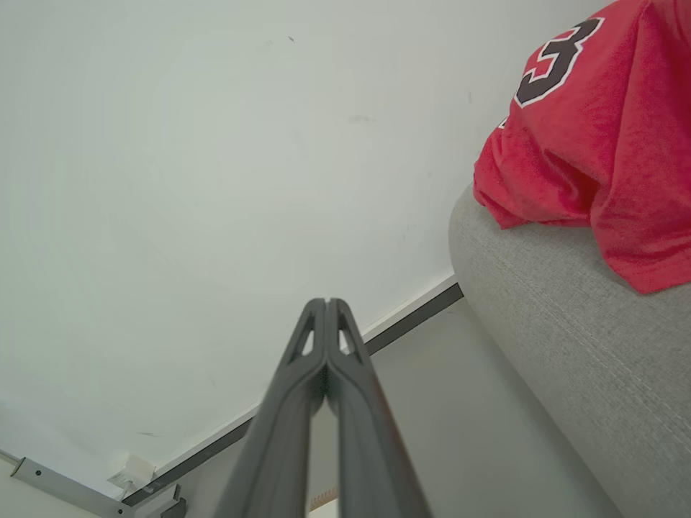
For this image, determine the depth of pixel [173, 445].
Around 0.901 meters.
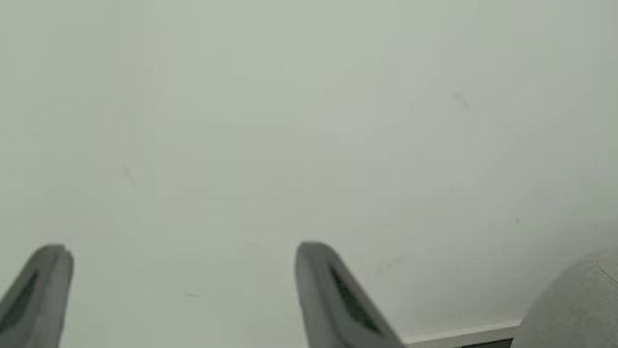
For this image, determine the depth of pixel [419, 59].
Around 0.731 meters.
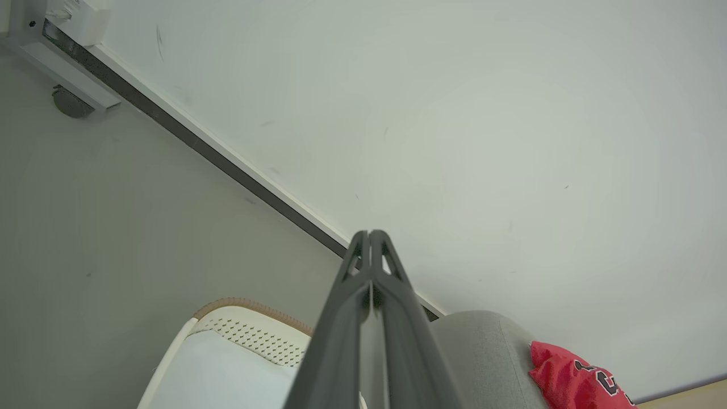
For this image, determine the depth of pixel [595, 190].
Around 0.663 meters.
